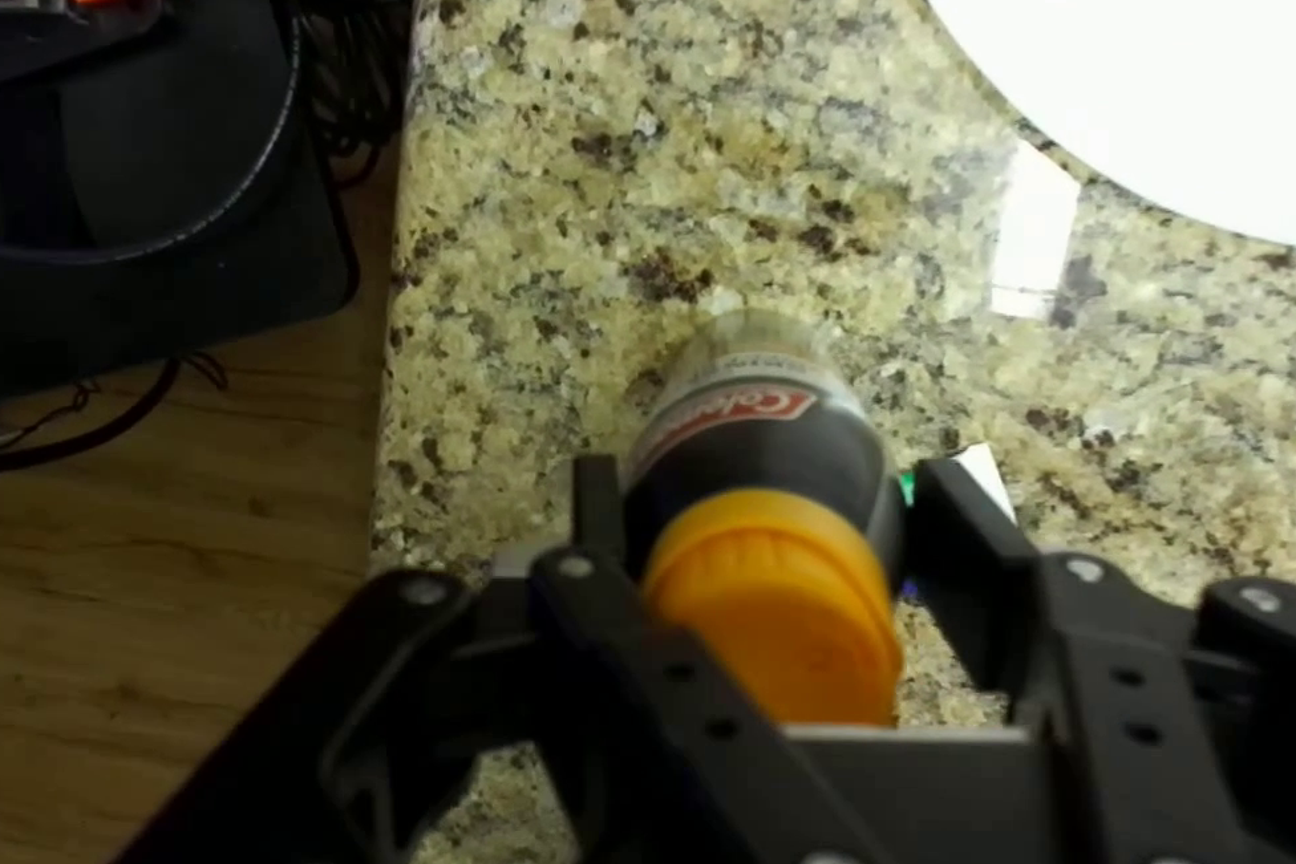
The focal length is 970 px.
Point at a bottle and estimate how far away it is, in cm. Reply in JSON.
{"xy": [761, 486], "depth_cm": 13.8}
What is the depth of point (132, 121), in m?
0.434
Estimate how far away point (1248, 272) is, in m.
0.273
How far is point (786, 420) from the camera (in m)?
0.154
